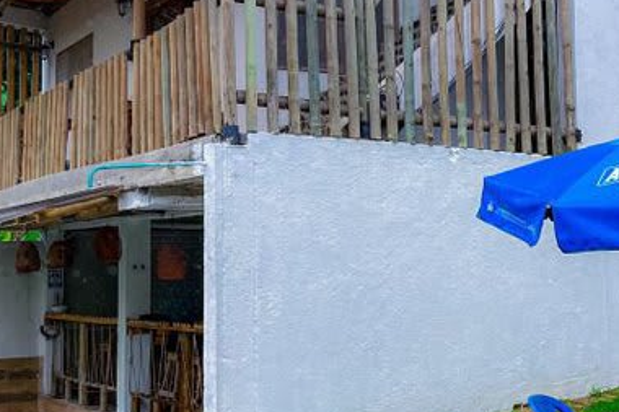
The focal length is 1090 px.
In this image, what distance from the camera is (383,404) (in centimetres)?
964

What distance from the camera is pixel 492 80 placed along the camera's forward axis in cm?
1073

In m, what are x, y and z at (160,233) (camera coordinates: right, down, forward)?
(-1.83, 0.34, 13.32)

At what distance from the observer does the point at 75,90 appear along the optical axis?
1165cm

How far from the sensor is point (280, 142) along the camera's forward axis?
895cm

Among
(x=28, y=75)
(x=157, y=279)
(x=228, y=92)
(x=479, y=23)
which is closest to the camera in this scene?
(x=228, y=92)

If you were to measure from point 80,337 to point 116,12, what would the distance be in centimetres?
438

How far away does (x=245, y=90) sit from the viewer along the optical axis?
8.81 metres

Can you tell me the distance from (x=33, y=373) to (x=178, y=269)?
3.71m

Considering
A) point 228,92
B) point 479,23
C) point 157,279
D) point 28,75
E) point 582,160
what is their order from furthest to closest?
point 28,75, point 157,279, point 479,23, point 228,92, point 582,160

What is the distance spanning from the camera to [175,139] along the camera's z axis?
9366 millimetres

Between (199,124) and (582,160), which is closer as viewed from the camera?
(582,160)

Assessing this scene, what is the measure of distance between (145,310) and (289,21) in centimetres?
526

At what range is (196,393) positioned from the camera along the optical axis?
440 inches

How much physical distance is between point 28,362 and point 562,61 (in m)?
8.52

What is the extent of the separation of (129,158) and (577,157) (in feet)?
17.3

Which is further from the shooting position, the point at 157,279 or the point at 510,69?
the point at 157,279

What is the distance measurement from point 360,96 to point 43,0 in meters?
8.06

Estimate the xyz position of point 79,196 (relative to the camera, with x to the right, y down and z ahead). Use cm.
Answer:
(-212, -9, 991)

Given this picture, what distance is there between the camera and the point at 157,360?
39.9 ft

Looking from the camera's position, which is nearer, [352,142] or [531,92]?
[352,142]

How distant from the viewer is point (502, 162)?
10775mm

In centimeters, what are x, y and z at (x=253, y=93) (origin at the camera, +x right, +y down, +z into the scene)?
(-45, -90, 875)
